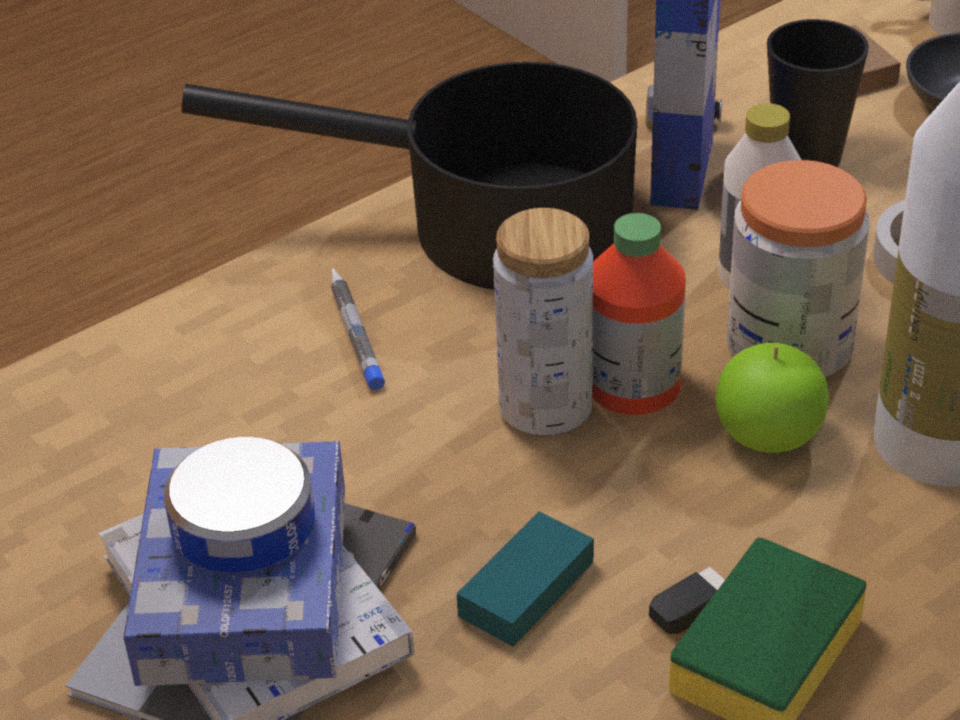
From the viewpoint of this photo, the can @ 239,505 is 1063 mm away.
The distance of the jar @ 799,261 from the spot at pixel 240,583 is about 422 mm.
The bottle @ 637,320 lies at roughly 1218 mm from the camera.
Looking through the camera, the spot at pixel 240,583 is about 1065 mm away.
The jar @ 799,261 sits 1216 mm from the camera.
